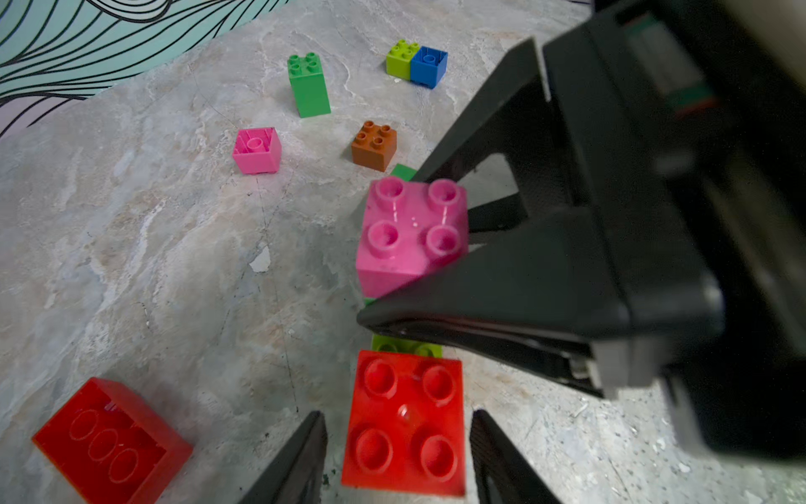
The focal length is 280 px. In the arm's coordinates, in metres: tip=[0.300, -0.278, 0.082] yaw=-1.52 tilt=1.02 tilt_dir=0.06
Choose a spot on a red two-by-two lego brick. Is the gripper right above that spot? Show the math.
Red two-by-two lego brick: pixel (406, 423)
Spot straight below the gripper: (398, 417)
Gap right in the picture ≈ 0.002 m
Gap up in the picture ≈ -0.003 m
Picture right, in the arm's axes = (cos(yaw), sin(yaw)) = (cos(-1.52), sin(-1.52)) = (0.051, -0.999)
Picture up, in the arm's axes = (-sin(yaw), cos(yaw)) = (0.999, 0.051)
Move = gap right × picture right + gap up × picture up = 0.002 × (0.051, -0.999) + (-0.003) × (0.999, 0.051) = (-0.003, -0.002) m
New position = tip + move = (0.300, -0.278) + (-0.003, -0.002) = (0.297, -0.280) m
Distance to move = √((-0.003)² + (-0.002)²) = 0.004 m
Lined up (within 0.02 m)? 0.004 < 0.02, so yes
